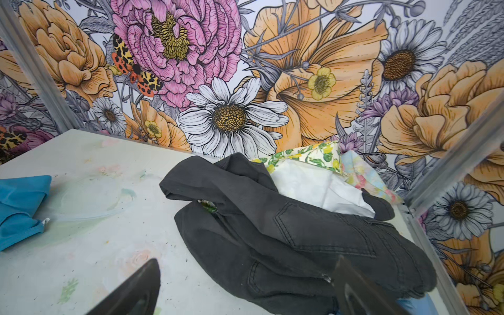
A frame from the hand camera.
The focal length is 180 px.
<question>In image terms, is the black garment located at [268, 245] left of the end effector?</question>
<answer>No.</answer>
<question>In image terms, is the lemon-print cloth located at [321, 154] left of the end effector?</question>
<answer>No.</answer>
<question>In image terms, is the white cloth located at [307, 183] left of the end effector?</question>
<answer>No.</answer>
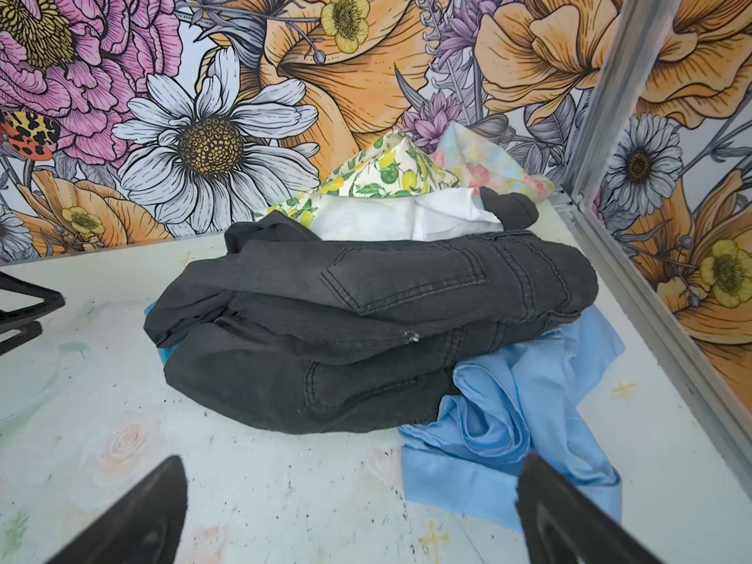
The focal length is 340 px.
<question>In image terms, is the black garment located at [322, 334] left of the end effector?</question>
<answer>Yes.</answer>
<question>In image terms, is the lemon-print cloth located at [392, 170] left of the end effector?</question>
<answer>No.</answer>
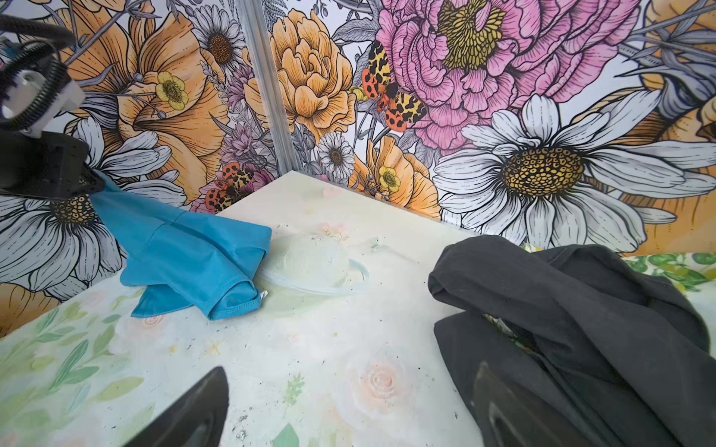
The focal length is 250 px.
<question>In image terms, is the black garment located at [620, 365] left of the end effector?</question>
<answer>No.</answer>
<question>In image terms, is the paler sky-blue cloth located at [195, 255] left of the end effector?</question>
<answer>Yes.</answer>
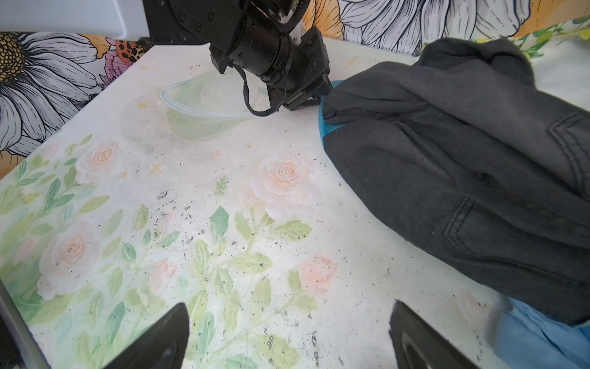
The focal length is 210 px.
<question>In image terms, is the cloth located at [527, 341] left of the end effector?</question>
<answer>No.</answer>
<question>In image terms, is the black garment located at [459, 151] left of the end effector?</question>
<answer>No.</answer>
